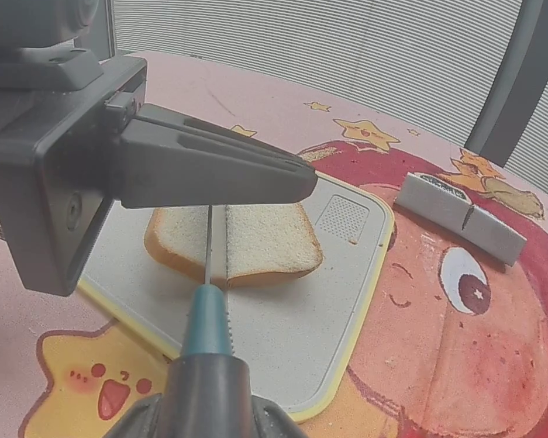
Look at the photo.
**Can you tell me which is farther away, the surface at (x=45, y=41) or the surface at (x=245, y=209)?**
The surface at (x=245, y=209) sits farther back.

**what's the real distance the surface at (x=79, y=109) to the surface at (x=447, y=333)
(Unit: inches)**
I get 8.4 in.

**Between the surface at (x=304, y=253) and the surface at (x=80, y=258), which is nearer the lens?**
I'd say the surface at (x=80, y=258).

**Find the distance between the surface at (x=81, y=89) and the camera. (Unit: inches)**
It's 3.0 in away.

**Distance of the surface at (x=79, y=109) from the lens? (Unit: inches)**
Roughly 2.6 in from the viewpoint.

**Depth estimate for the surface at (x=447, y=333), please. (Unit: inches)**
6.7 in, roughly.

**Estimate the distance that separates the surface at (x=304, y=253) and the surface at (x=45, y=41). (Unit: inches)**
Roughly 6.0 in in a straight line.

**how far is the surface at (x=80, y=258) from the surface at (x=81, y=89) in real life
(Unit: inches)**
The distance is about 2.1 in.

